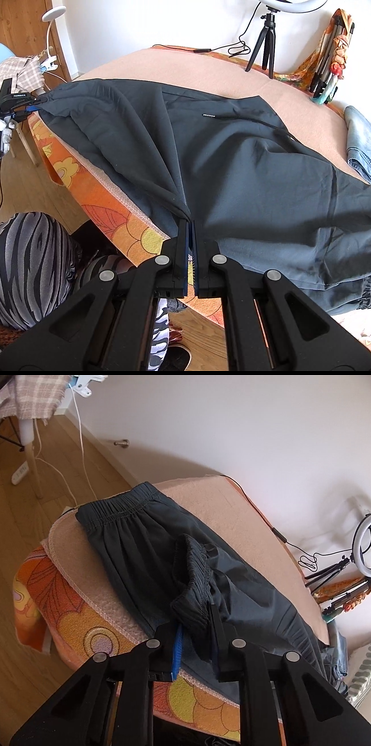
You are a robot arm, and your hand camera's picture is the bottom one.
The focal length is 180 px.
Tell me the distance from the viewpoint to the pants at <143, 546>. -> 146 mm
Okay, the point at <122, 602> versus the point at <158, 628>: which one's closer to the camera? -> the point at <158, 628>
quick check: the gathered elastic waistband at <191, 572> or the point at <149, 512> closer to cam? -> the gathered elastic waistband at <191, 572>
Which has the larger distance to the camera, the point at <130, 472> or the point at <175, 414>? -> the point at <130, 472>
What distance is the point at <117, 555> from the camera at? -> 130 mm
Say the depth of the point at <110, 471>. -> 724 mm
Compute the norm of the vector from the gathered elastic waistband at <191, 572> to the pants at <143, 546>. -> 51 mm
